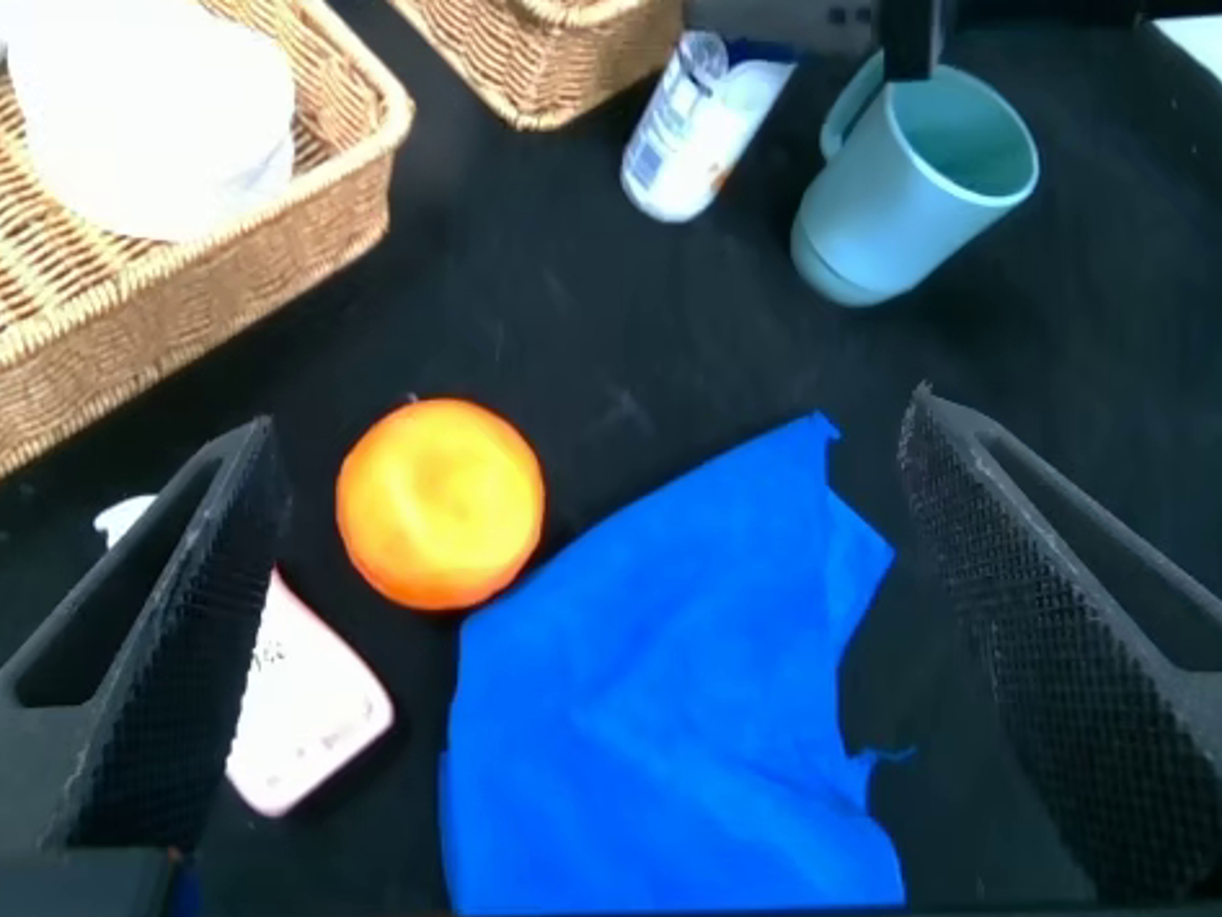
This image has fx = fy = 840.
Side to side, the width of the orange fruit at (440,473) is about 7 centimeters.
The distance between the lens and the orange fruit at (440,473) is 28 centimeters.
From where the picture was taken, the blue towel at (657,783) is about 28 centimeters away.
